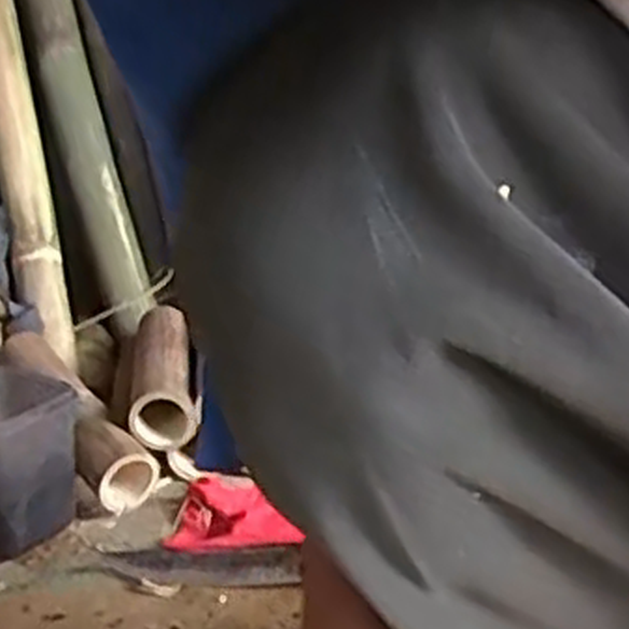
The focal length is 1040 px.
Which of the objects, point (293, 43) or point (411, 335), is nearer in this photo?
point (411, 335)

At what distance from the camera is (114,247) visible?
119.6 centimetres

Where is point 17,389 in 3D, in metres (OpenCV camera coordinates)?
(-0.256, 0.064, 0.883)

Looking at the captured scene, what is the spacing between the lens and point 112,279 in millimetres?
1181

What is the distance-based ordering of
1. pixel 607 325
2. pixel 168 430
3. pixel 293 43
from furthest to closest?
pixel 168 430 > pixel 293 43 > pixel 607 325

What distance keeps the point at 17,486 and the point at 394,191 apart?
0.676 meters

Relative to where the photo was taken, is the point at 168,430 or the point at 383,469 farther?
the point at 168,430

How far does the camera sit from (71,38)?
4.038 feet

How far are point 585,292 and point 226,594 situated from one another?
62.5 centimetres

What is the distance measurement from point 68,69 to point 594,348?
1.134 m

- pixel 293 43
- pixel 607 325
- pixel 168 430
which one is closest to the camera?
pixel 607 325

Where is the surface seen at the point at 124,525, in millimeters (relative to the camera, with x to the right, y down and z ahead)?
(-161, 178, 861)

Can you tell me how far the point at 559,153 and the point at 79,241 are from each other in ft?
3.429

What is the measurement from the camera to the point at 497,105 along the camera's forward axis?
0.179m

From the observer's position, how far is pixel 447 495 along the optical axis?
19.4cm

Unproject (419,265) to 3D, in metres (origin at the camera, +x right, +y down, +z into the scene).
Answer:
(0.018, -0.008, 0.180)

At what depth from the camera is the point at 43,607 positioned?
742 millimetres

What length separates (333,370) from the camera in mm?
186

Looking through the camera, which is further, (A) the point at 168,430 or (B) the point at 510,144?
(A) the point at 168,430

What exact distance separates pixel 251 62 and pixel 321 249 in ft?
0.180

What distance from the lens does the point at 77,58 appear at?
1235 millimetres

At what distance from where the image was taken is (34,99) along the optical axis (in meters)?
1.190

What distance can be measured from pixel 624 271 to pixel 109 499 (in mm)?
734
